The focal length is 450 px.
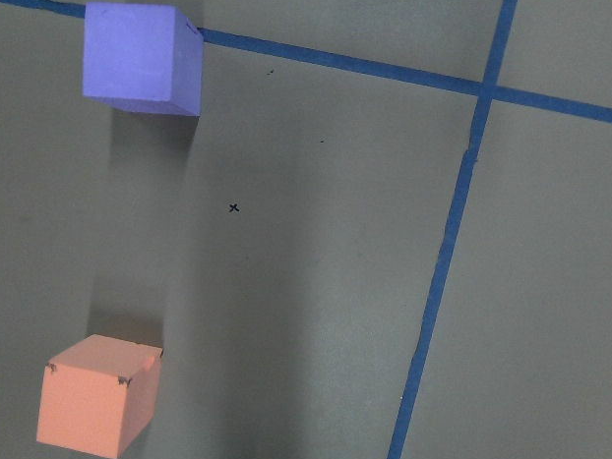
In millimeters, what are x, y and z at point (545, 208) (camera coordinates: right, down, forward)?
(176, -15, 335)

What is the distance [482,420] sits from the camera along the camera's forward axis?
0.352 metres

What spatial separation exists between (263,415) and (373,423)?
88 mm

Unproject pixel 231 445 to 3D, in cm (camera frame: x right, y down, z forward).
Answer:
(-6.0, 17.6, 37.0)

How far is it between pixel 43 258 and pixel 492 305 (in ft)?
1.170

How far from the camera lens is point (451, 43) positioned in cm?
33.0

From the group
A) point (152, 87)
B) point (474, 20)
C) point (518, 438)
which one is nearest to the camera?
point (152, 87)

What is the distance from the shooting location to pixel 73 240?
1.201 ft

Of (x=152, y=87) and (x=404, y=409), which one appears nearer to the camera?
(x=152, y=87)

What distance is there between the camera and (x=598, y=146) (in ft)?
1.077

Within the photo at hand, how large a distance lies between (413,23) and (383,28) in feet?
0.073

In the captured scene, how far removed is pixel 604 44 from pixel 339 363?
0.303 metres

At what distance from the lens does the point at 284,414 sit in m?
0.364

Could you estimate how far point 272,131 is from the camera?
34.6 centimetres

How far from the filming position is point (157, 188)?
1.170 feet

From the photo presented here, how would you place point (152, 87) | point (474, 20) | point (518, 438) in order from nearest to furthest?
point (152, 87) → point (474, 20) → point (518, 438)

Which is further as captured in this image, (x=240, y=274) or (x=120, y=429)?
(x=240, y=274)

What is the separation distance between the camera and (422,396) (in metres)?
0.354

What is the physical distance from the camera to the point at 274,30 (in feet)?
1.113

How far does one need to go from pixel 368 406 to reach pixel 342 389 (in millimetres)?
24

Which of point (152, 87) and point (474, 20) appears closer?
point (152, 87)

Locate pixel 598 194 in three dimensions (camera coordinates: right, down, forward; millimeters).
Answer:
(213, -26, 331)

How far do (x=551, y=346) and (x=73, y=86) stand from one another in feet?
1.375
